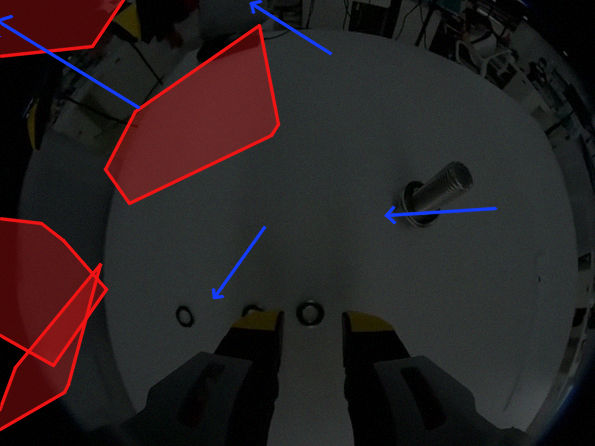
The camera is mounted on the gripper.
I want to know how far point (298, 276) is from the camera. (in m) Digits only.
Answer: 0.135
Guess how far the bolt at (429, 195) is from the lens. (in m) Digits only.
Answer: 0.110
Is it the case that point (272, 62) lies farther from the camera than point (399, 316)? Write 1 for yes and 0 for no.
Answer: 1
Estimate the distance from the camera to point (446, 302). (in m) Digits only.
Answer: 0.127
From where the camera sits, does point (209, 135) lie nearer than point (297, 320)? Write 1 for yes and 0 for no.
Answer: 0
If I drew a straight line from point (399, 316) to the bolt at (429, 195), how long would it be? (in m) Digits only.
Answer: 0.091
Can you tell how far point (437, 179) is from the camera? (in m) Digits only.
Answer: 0.098
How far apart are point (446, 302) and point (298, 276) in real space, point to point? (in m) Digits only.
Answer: 0.128
